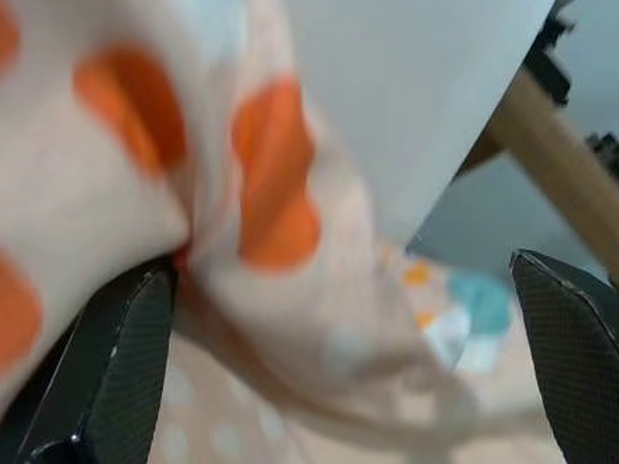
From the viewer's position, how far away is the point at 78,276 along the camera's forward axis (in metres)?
0.081

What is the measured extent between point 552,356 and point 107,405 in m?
0.073

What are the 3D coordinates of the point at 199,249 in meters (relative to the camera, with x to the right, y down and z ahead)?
(-0.022, 0.003, 0.114)

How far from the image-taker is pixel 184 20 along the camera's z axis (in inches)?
3.37

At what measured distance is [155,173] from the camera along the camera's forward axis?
95mm

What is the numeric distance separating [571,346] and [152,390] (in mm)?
68

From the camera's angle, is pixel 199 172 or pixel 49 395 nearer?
pixel 49 395

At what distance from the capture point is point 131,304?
8.5 cm

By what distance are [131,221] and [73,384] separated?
0.089ft

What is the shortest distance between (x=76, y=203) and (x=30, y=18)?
0.085 feet

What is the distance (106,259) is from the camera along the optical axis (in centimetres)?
8.6

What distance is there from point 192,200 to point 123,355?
32 mm

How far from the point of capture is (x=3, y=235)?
0.074 meters

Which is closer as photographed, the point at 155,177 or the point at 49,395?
the point at 49,395

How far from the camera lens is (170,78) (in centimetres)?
8.7

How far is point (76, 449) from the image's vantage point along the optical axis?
0.068 m

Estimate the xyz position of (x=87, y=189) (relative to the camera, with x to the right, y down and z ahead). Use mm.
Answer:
(-33, -6, 84)

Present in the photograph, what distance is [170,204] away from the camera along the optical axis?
0.322ft

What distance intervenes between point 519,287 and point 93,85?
8.8 cm

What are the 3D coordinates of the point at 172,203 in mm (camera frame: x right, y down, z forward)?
(-24, -5, 98)
